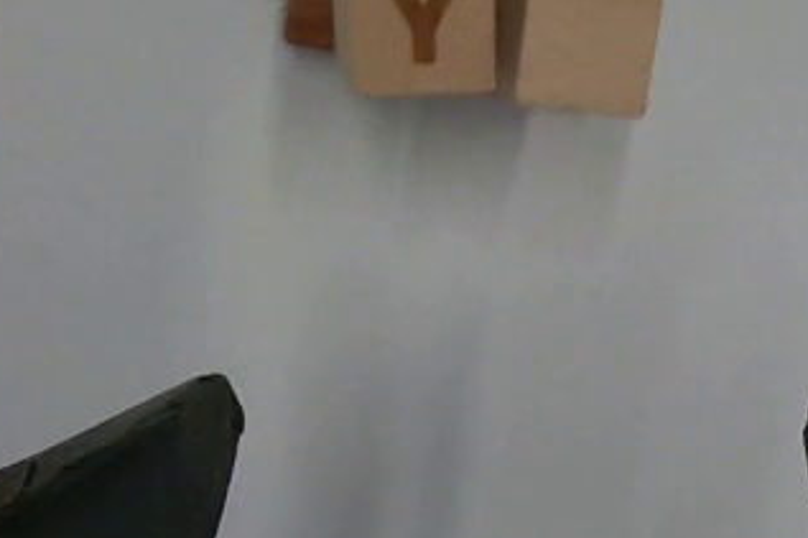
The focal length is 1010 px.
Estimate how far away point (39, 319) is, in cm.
26.5
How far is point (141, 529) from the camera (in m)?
0.118
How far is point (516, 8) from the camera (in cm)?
20.9
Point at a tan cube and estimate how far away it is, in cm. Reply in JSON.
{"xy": [574, 21], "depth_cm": 20.7}
